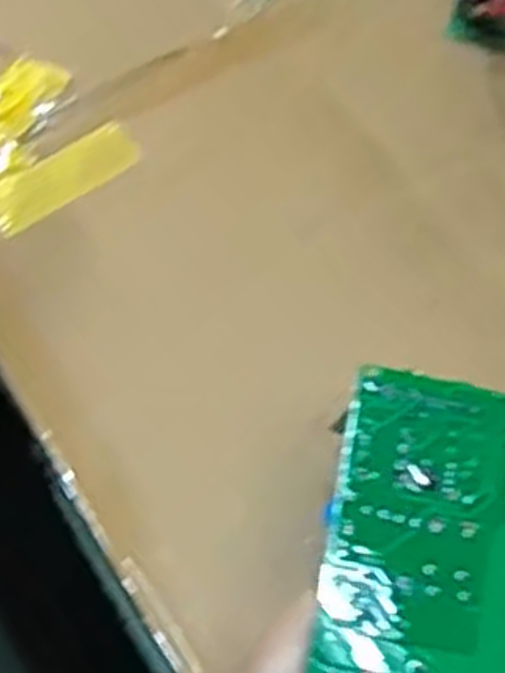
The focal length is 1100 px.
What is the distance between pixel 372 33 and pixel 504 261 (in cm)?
14.9

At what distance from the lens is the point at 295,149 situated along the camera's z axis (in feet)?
1.718

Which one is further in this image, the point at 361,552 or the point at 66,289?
the point at 66,289

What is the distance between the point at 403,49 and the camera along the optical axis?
0.560 m

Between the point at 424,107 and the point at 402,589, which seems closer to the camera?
the point at 402,589

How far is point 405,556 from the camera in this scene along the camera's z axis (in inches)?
12.72

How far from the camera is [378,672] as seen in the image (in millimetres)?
314

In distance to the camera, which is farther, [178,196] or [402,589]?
[178,196]

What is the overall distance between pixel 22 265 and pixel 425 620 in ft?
0.893

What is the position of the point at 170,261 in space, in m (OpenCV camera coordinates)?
(-0.038, -0.034, 0.513)

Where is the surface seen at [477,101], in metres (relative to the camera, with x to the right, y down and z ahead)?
(0.111, -0.115, 0.543)

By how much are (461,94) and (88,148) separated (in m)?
0.184

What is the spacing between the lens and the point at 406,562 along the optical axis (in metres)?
0.323

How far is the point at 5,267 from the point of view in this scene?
1.669ft

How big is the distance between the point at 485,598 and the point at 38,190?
0.297 m

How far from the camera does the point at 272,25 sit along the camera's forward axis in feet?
1.876

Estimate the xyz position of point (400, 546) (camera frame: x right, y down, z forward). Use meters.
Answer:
(0.044, 0.063, 0.324)

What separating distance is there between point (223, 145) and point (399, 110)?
8.8 cm

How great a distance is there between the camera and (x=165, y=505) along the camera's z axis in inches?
20.26

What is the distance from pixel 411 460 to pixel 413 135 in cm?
24.3

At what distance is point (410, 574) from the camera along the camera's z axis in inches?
12.69
